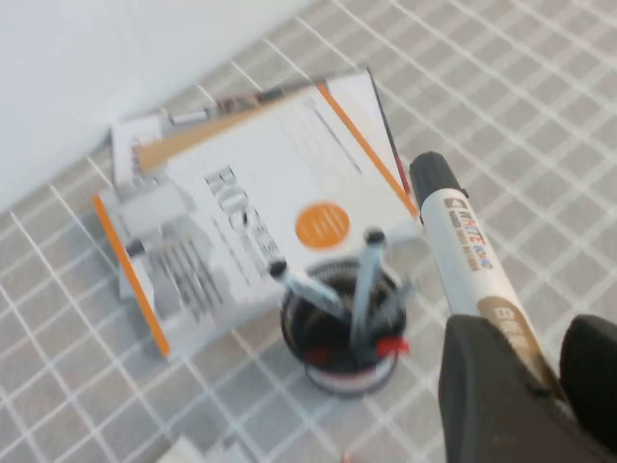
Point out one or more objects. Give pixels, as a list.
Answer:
- black cap [435,175]

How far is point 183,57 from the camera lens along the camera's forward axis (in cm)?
63.1

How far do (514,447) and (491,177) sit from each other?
529mm

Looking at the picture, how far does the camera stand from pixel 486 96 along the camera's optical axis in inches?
23.79

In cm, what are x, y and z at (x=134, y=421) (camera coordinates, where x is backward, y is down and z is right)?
(-49.9, 15.4, -14.3)

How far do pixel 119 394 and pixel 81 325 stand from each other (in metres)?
0.079

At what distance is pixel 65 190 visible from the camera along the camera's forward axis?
2.016 feet

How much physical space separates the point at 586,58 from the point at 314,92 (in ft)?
0.931

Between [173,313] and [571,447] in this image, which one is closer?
[571,447]

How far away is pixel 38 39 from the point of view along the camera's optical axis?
504 millimetres

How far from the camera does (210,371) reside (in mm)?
509

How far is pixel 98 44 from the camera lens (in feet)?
1.806

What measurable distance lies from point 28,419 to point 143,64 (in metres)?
0.355

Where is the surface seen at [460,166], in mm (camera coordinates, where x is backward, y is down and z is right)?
(-571, -71, 154)

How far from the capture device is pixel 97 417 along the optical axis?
0.505m

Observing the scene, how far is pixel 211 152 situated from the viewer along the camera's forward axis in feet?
1.908

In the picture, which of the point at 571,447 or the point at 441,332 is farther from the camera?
the point at 441,332

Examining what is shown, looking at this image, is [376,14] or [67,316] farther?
[376,14]
